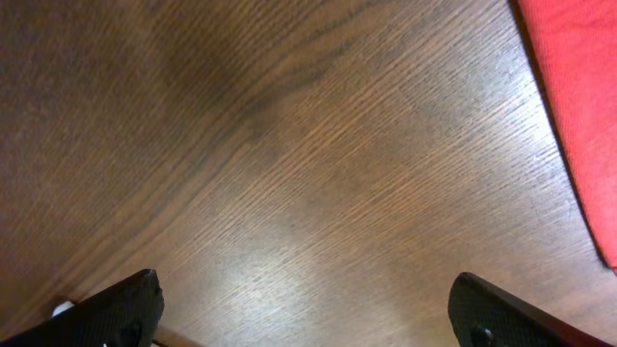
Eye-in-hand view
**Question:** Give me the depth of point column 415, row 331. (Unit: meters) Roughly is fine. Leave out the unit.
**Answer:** 0.24

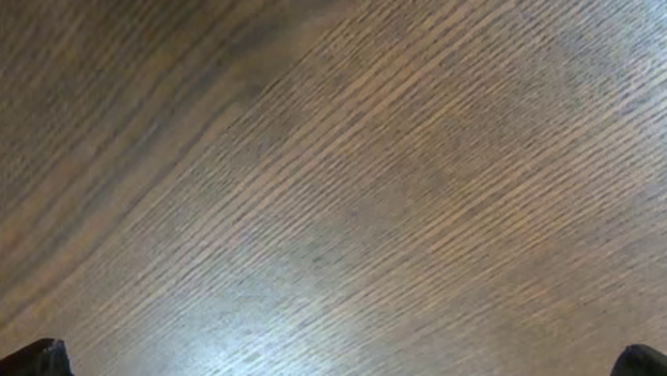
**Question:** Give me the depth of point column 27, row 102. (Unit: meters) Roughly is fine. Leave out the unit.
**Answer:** 0.17

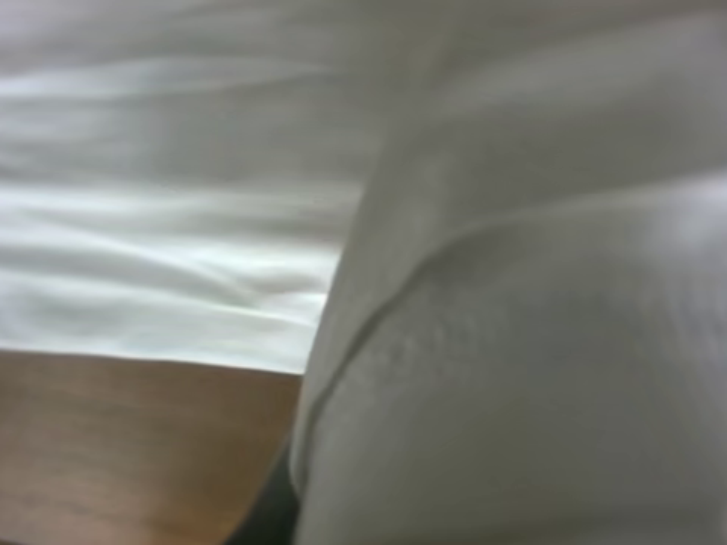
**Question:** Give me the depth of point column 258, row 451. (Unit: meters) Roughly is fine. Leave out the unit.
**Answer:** 0.24

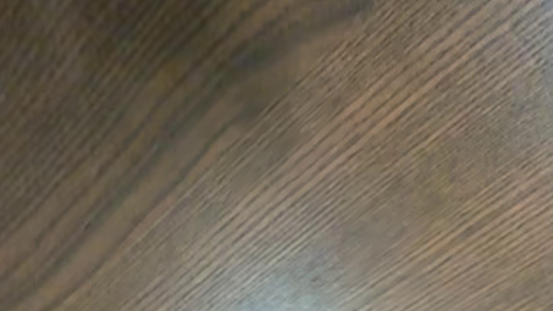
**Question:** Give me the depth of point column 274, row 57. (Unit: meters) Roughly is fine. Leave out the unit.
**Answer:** 0.16

